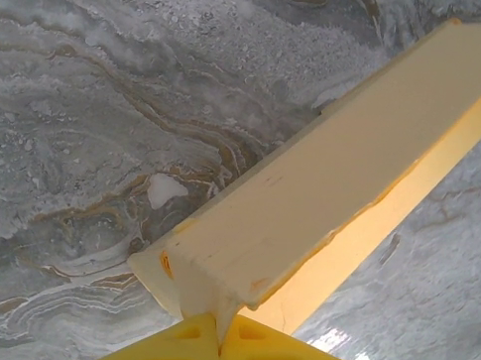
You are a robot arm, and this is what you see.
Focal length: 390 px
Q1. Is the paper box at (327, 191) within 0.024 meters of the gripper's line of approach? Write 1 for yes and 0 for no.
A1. 0

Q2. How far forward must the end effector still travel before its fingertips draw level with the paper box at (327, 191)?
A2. About 0.016 meters, forward only.

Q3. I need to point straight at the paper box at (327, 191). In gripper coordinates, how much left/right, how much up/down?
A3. Move 0.026 meters to the right and 0.031 meters up.

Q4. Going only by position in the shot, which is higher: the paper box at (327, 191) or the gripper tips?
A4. In the shot, the paper box at (327, 191) appears higher than the gripper tips.

